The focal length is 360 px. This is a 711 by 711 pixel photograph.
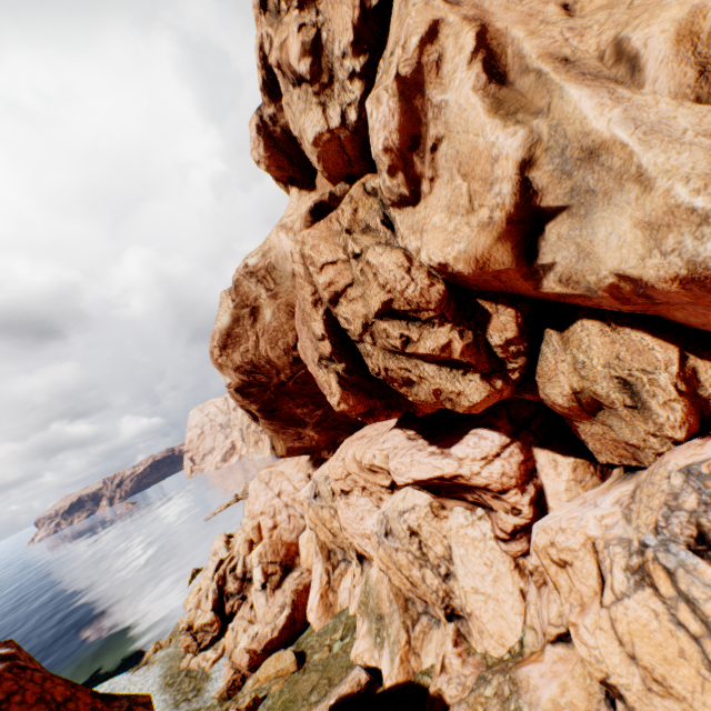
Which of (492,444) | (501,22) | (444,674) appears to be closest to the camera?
(501,22)

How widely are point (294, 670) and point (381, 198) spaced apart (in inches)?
1095

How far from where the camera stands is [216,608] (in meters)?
32.7

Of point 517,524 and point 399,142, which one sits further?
point 517,524

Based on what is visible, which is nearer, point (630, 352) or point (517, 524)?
point (630, 352)

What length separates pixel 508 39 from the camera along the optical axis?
23.8 feet

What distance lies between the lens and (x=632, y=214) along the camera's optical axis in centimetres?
517

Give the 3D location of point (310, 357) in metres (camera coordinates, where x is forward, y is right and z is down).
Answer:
(16.84, -2.13, 0.08)

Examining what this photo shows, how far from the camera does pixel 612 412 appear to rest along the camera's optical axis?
9070mm

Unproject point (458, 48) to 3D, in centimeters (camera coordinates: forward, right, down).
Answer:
(751, 217, -649)

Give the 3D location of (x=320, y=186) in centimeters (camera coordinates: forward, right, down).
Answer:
(1948, -192, -929)

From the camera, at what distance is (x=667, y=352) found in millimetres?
7730

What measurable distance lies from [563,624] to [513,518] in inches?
175

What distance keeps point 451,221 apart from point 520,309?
10.3ft

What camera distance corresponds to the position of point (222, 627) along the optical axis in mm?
31703

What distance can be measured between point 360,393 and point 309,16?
1325 centimetres

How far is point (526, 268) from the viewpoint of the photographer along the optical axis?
25.5 ft

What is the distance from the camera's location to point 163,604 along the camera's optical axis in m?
44.2

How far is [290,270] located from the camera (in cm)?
2128

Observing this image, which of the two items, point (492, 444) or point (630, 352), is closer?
point (630, 352)

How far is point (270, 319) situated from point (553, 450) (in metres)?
16.8

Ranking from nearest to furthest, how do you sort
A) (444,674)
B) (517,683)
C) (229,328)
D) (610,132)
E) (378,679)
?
(610,132) → (517,683) → (444,674) → (378,679) → (229,328)

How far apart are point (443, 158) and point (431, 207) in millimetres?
1070
